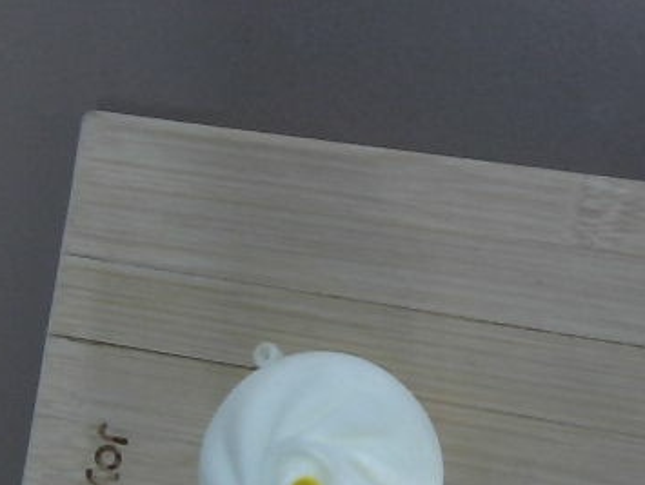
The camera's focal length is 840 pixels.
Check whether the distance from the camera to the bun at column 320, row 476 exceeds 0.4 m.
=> No
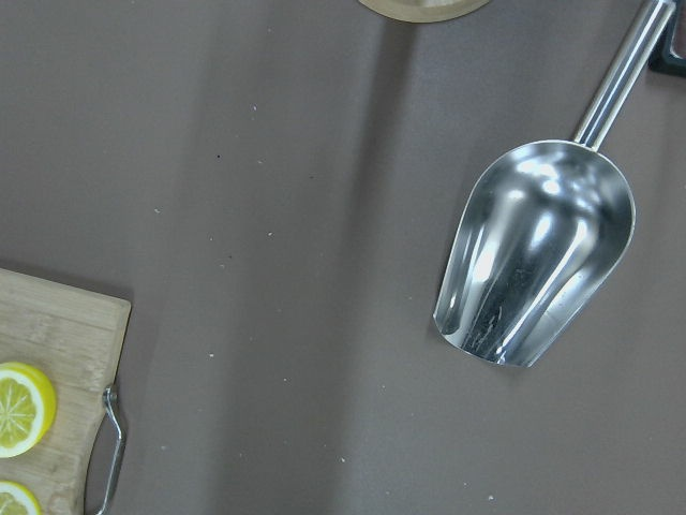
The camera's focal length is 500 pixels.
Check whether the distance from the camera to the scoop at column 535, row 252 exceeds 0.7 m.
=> No
